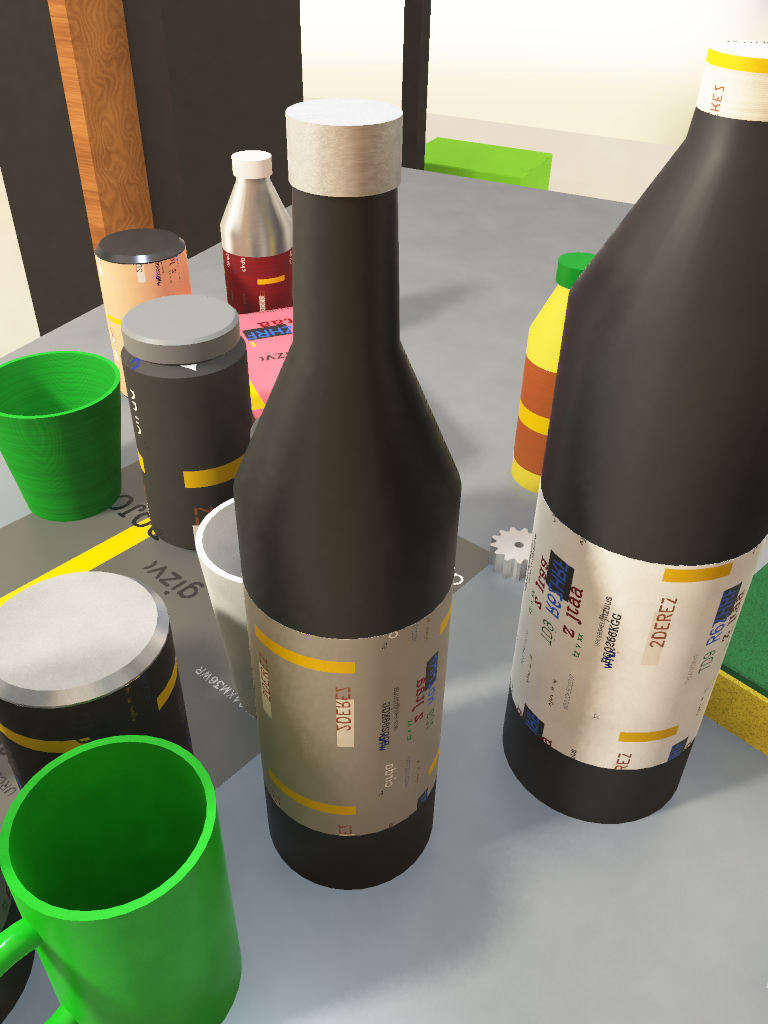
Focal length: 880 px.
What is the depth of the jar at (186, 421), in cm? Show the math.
True span ≈ 6.8 cm
Edges: (134, 431), (251, 410)
Span in the image = sqrt((251 - 134)^2 + (431 - 410)^2) = 119 px
Depth = focal length * true span / span in the image = 880 * 6.8 / 119 = 50.3 cm
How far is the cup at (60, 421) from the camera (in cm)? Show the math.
True span ≈ 11.3 cm
Edges: (60, 351), (60, 521)
Span in the image = 521 - 351 = 170 px
Depth = focal length * true span / span in the image = 880 * 11.3 / 170 = 58.5 cm
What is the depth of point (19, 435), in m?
0.523
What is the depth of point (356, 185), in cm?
22.1
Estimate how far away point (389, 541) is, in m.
0.264
